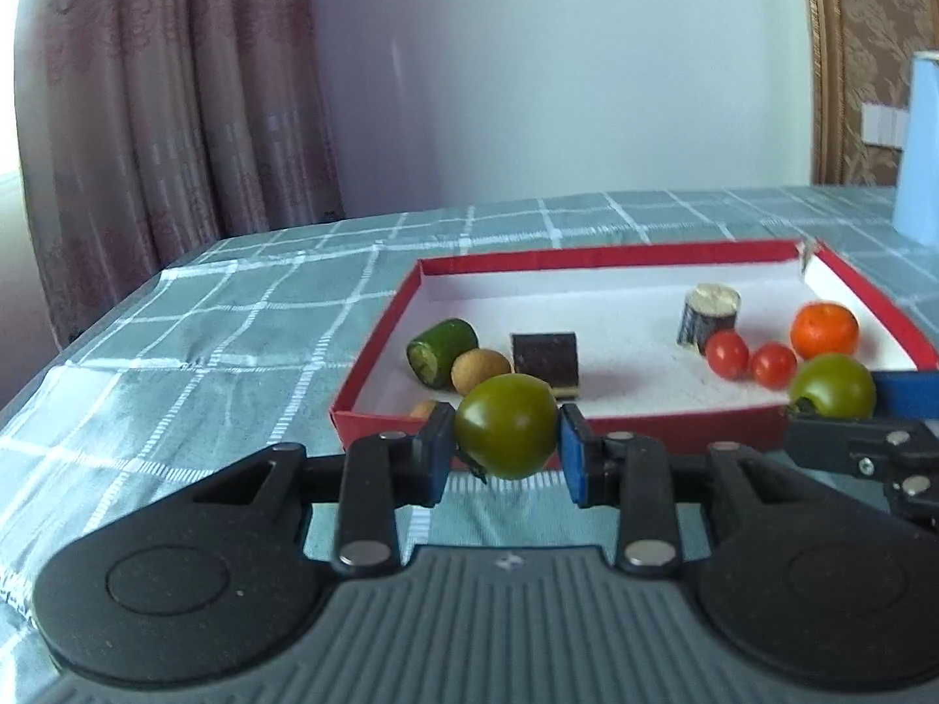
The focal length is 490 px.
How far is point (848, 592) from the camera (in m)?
0.043
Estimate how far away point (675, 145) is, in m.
1.072
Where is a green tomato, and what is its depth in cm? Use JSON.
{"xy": [507, 434], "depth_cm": 13.8}
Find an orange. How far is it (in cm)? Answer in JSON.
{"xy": [824, 330], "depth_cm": 23.9}
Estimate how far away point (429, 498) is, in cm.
10.2
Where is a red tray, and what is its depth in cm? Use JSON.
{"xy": [904, 332], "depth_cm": 22.4}
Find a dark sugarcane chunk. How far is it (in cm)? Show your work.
Location: (544, 358)
Edge pixels: (514, 367), (579, 365)
Span in pixels = sqrt((579 - 514)^2 + (367 - 365)^2) = 65 px
True span ≈ 3.2 cm
Distance = focal length * true span / span in pixels = 490 * 3.2 / 65 = 24.1 cm
